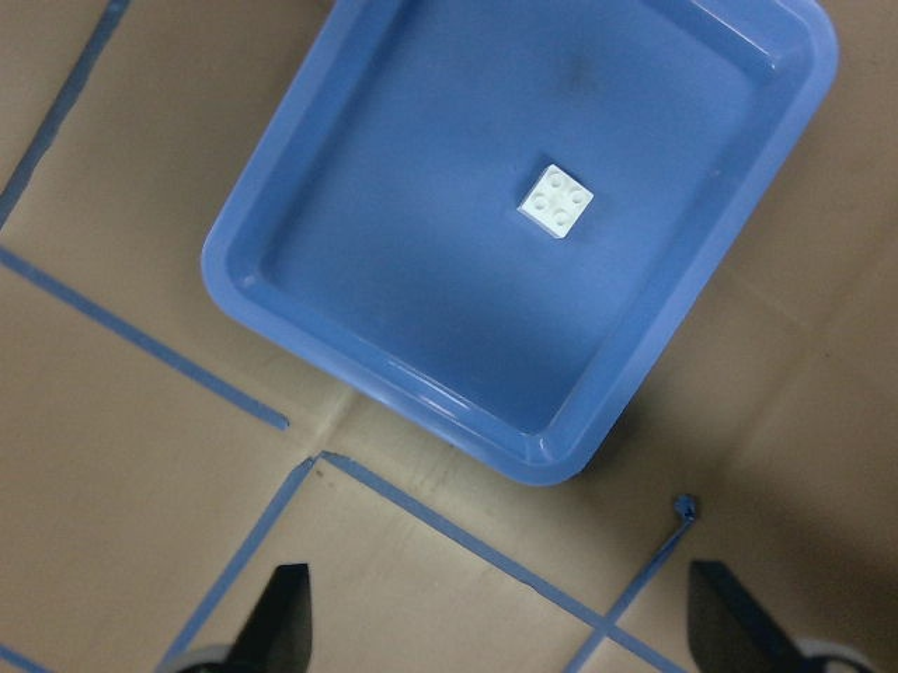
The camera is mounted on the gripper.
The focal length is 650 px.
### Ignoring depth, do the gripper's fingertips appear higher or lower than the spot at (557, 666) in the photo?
Higher.

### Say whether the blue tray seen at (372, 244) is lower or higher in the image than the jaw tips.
Higher.

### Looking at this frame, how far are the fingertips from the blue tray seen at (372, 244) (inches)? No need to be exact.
12 in.

